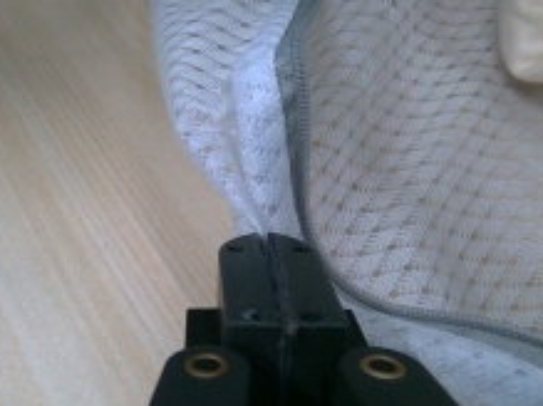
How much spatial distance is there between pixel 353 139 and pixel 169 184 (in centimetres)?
5.4

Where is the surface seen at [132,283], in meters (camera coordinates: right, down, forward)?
(-0.038, 0.022, 0.145)

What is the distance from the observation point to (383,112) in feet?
0.516

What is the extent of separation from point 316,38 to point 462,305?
0.080 m

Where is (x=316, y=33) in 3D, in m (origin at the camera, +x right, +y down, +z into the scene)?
(0.012, -0.046, 0.153)

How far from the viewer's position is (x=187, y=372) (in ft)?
0.219

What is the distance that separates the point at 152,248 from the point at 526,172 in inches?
4.07

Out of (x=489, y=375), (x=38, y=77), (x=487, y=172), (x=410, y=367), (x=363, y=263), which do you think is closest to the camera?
(x=410, y=367)

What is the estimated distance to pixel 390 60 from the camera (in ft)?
0.541

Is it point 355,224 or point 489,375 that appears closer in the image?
point 489,375

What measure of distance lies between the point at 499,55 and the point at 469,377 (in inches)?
4.12

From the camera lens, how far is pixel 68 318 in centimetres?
14.1

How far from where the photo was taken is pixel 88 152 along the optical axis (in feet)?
0.546

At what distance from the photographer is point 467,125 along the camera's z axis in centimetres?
16.1

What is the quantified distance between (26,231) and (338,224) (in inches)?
3.63

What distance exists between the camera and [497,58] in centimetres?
17.0

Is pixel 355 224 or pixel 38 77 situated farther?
pixel 38 77

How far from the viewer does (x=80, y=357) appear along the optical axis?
0.136 metres

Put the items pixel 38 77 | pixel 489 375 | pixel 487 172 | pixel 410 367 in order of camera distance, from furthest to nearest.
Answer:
1. pixel 38 77
2. pixel 487 172
3. pixel 489 375
4. pixel 410 367

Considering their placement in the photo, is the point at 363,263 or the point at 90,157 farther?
the point at 90,157

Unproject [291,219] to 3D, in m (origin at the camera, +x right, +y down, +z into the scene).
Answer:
(0.004, 0.003, 0.112)

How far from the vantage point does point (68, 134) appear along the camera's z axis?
171 millimetres

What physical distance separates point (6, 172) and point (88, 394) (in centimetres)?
7.9
